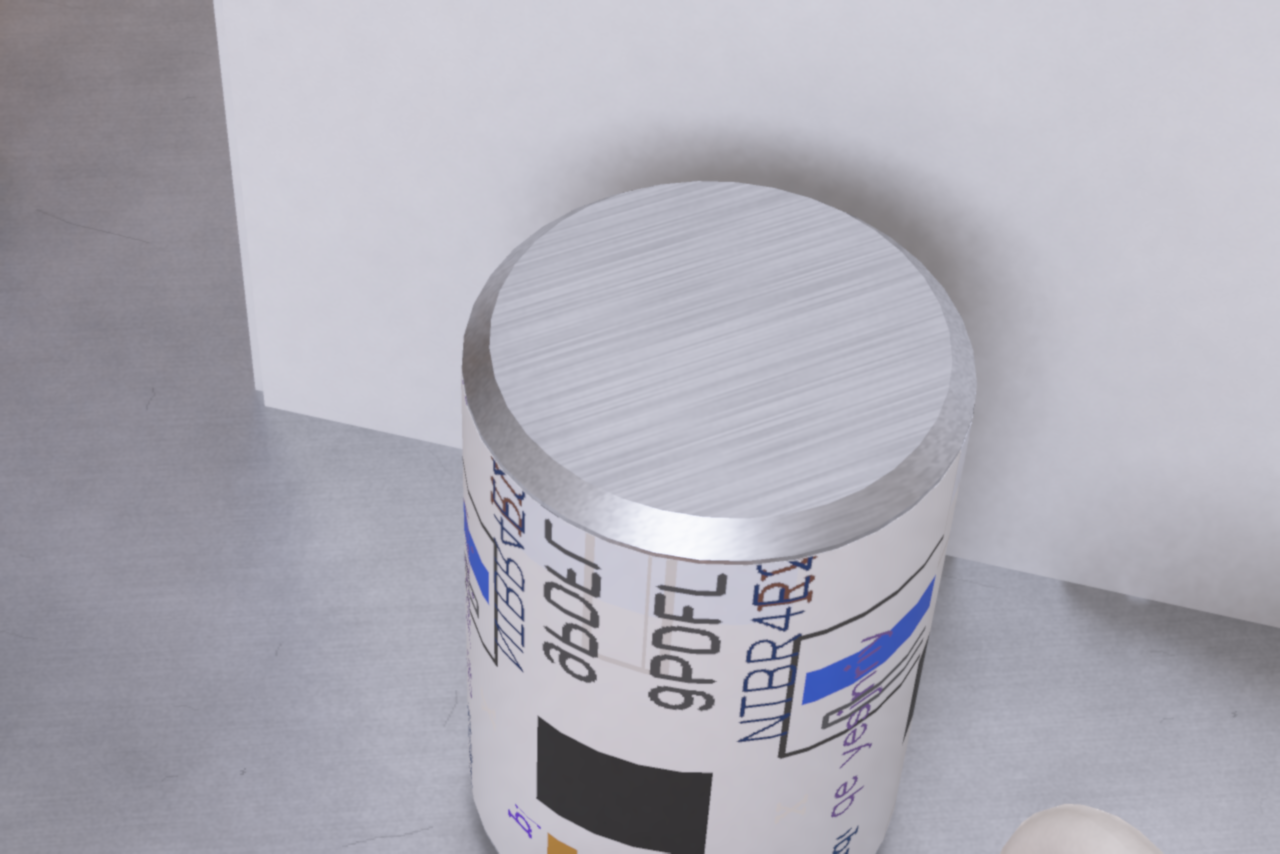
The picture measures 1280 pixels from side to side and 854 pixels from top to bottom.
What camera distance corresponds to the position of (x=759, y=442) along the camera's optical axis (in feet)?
1.174

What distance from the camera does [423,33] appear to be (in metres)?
0.425

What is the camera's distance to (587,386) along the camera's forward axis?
14.32 inches

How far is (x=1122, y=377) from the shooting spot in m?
0.442

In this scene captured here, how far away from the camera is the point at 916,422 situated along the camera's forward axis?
361mm

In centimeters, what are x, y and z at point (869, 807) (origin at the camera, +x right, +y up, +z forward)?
(3.7, -6.1, 41.8)

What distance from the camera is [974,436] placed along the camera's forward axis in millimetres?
462

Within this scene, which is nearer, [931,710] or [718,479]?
[718,479]

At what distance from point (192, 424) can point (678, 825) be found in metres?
0.152

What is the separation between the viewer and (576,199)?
0.444 metres

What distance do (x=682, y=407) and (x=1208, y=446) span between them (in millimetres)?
127

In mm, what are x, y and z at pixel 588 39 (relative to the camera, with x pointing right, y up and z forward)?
(-8, 62, 417)

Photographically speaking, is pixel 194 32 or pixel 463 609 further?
pixel 194 32

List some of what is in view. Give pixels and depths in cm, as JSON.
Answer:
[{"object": "can", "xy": [704, 523], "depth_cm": 34.9}]

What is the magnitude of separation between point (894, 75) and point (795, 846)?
0.400 ft

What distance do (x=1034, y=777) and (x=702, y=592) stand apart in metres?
0.124

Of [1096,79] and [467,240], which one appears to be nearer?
[1096,79]

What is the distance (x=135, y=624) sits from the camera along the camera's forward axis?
1.542 feet
